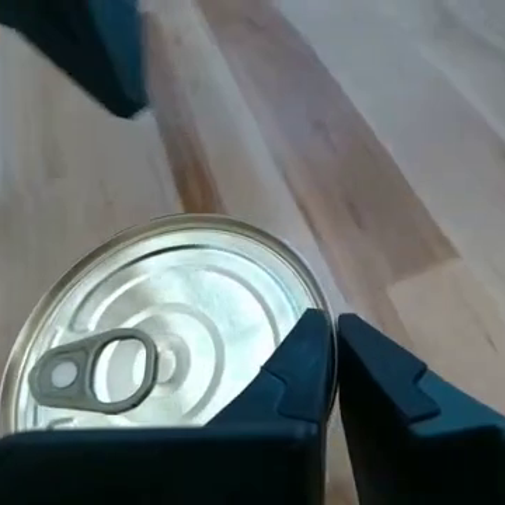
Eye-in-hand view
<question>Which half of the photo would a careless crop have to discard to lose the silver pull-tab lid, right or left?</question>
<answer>left</answer>
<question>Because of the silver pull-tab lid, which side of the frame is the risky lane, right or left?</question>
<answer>left</answer>
